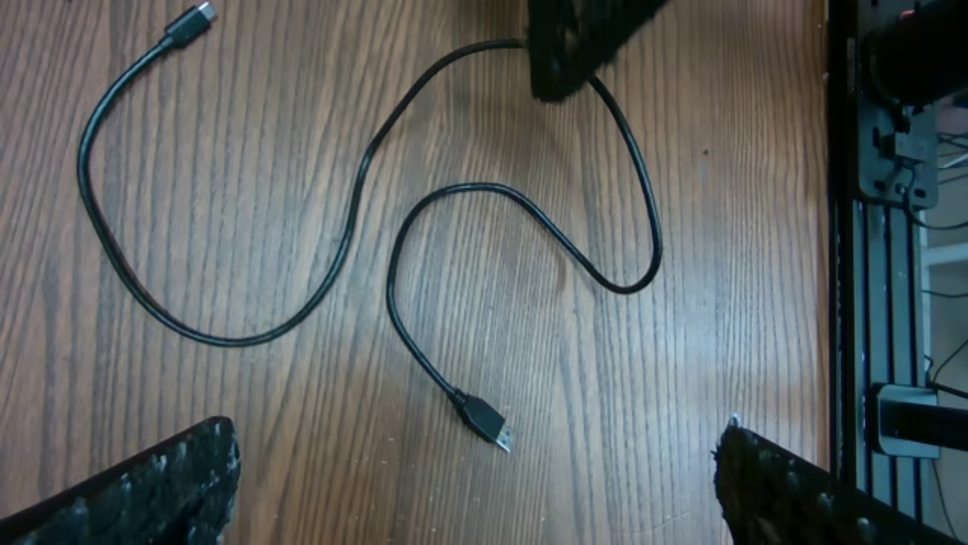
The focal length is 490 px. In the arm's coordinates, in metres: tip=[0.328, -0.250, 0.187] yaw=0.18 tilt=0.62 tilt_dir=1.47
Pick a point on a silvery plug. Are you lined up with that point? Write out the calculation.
Silvery plug: at (487, 420)
Where the gripper would land if it went straight down: (417, 375)
Error right in the image ≈ 0.040 m
Error up in the image ≈ -0.025 m
Image right, in the arm's axes = (cos(yaw), sin(yaw)) = (cos(0.18), sin(0.18)) = (0.984, 0.179)
Image up, in the arm's axes = (-sin(yaw), cos(yaw)) = (-0.179, 0.984)
Move = error right × image right + error up × image up = 0.040 × (0.984, 0.179) + (-0.025) × (-0.179, 0.984) = (0.044, -0.017) m
Target = tip + move = (0.328, -0.250) + (0.044, -0.017) = (0.372, -0.267) m
Distance to move = √(0.044² + (-0.017)²) = 0.047 m
Lined up (within 0.02 m)? 0.047 ≥ 0.02, so no
